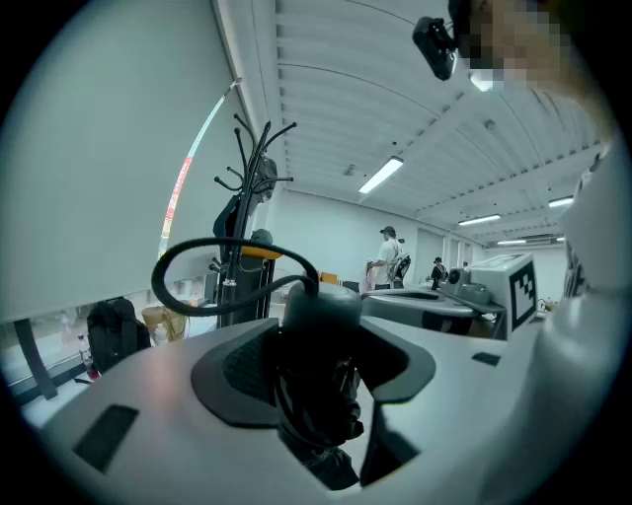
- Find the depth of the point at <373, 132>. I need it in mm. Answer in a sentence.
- The point at <373, 132> sits 1604 mm from the camera.
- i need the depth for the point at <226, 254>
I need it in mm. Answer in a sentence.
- The point at <226, 254> has a depth from the camera of 518 mm.
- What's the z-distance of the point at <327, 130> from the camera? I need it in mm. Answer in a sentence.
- In camera coordinates, the point at <327, 130> has a depth of 1735 mm.
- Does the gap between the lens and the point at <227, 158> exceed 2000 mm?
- No.
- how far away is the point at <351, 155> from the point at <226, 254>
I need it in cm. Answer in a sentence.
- The point at <351, 155> lies at a distance from the point at <226, 254> of about 247.0 cm.
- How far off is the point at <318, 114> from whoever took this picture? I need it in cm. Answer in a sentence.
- The range from the camera to the point at <318, 114> is 148.5 cm.
